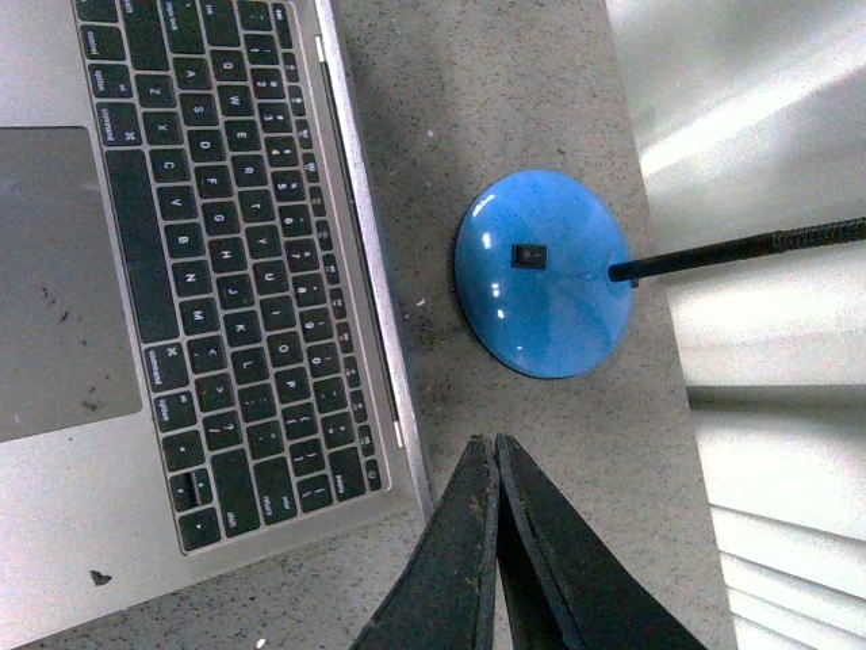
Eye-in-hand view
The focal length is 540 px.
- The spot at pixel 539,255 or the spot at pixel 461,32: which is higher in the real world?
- the spot at pixel 539,255
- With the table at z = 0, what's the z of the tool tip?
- roughly 0.196 metres
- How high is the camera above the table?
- roughly 0.285 metres
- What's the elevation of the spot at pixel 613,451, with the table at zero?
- roughly 0.000 metres
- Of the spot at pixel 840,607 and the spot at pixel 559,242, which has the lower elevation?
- the spot at pixel 559,242
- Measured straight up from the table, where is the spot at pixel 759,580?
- roughly 0.027 metres
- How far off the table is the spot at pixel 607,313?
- roughly 0.021 metres
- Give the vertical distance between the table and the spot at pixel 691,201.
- roughly 0.030 metres
